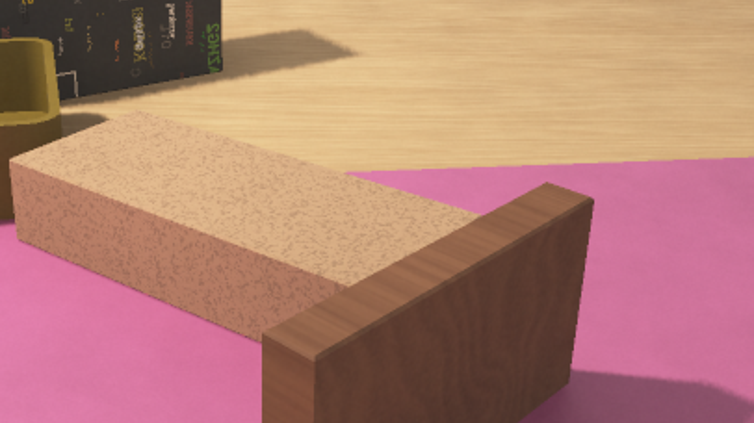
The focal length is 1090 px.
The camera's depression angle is 26°.
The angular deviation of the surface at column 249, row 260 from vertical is 1°.
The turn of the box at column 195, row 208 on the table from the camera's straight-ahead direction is 58°.
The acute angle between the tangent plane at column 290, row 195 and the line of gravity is 90°.
